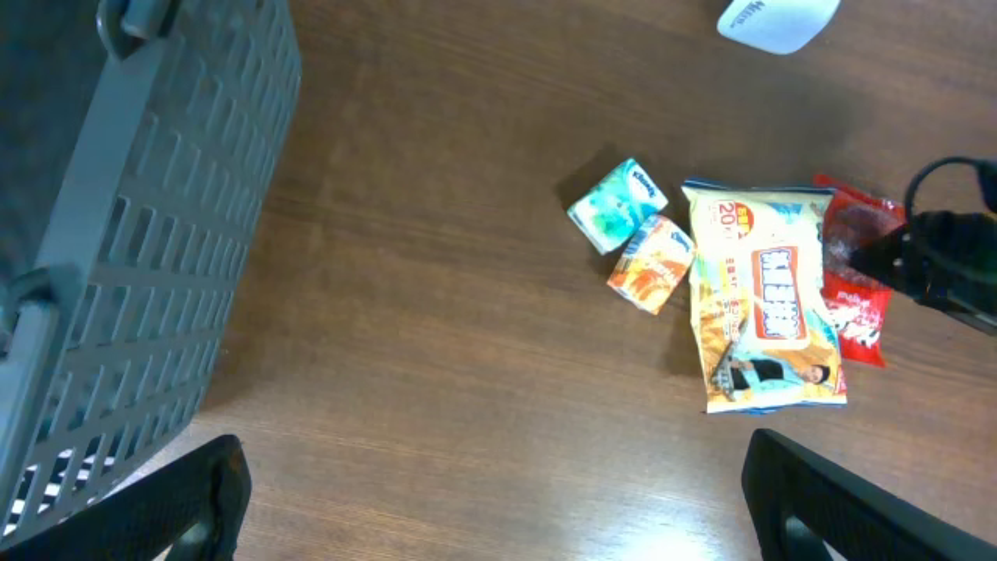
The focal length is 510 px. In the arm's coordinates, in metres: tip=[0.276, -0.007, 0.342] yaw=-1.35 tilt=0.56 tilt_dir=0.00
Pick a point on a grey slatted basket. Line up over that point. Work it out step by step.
Grey slatted basket: at (144, 248)
Spot straight below the gripper: (443, 354)
Offset right in the picture ≈ -0.142 m
Offset up in the picture ≈ 0.058 m
Picture right, in the arm's axes = (cos(yaw), sin(yaw)) = (cos(-1.35), sin(-1.35)) = (0.219, -0.976)
Picture up, in the arm's axes = (-sin(yaw), cos(yaw)) = (0.976, 0.219)
Move = offset right × picture right + offset up × picture up = -0.142 × (0.219, -0.976) + 0.058 × (0.976, 0.219) = (0.026, 0.151) m
Target = tip + move = (0.276, -0.007) + (0.026, 0.151) = (0.302, 0.144) m
Length of the move = √(0.026² + 0.151²) = 0.153 m
Lined up already (within 0.02 m)? 0.153 ≥ 0.02, so no
